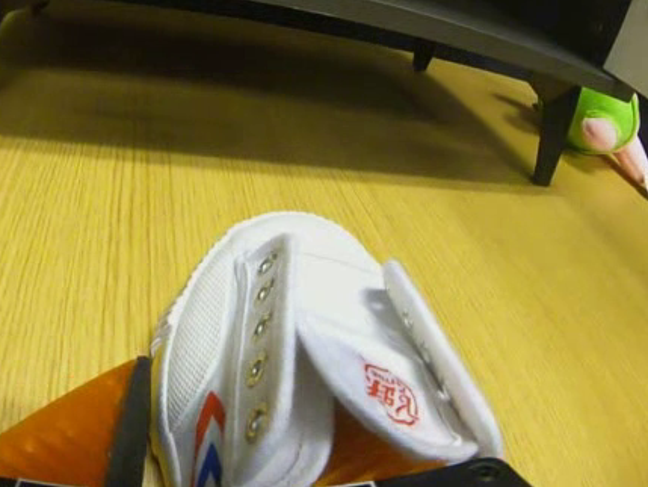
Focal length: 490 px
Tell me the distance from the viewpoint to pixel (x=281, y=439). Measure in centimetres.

The depth is 10.8 cm.

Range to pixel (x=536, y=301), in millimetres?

284 mm from the camera.

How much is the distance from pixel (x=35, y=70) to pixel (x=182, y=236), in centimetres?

Approximately 21.2 cm.

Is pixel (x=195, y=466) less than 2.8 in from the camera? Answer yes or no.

No.

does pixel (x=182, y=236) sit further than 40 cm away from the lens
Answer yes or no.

No.

